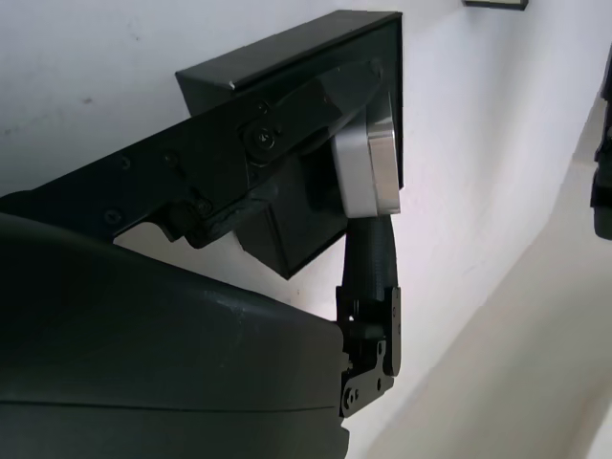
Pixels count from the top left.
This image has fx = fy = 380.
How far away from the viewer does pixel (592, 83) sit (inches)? Its depth is about 19.7 in.
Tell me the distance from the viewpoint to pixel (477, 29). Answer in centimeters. 24.9 cm or so.
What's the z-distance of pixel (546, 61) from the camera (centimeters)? Close to 35.8 cm.
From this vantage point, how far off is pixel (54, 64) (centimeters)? Approximately 10.6 cm.
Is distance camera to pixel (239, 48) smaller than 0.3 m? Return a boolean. True
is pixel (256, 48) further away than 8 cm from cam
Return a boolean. True
